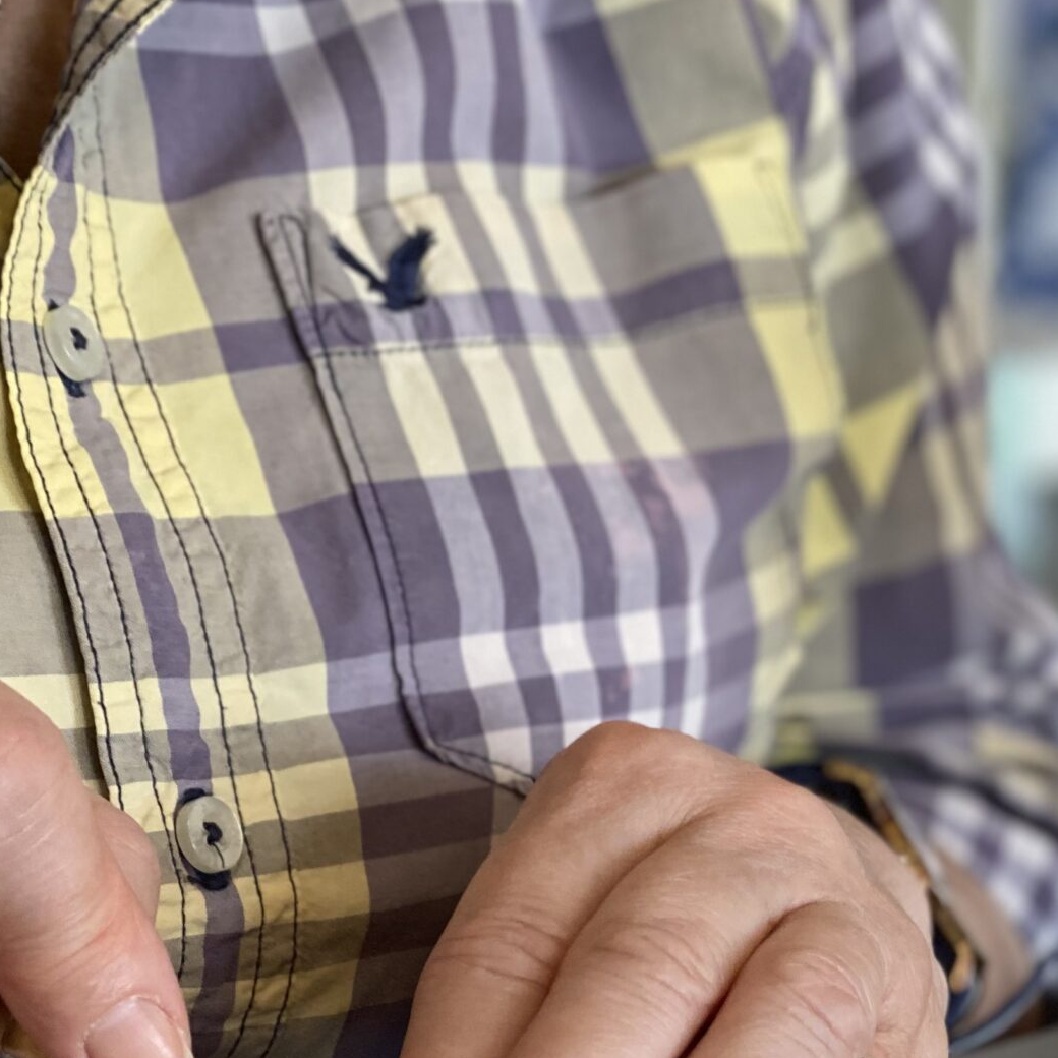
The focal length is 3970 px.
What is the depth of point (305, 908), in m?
0.69
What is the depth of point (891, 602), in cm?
90.5
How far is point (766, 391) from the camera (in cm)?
78.4
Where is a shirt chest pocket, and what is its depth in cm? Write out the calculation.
Position in the image: (575, 442)
Endpoints: (544, 201), (606, 717)
Size in the image = sqrt((606 - 544)^2 + (717 - 201)^2) = 520 px
Real size ≈ 9.7 cm
Depth = focal length * real size / size in the image = 3970 * 9.7 / 520 = 74.1 cm
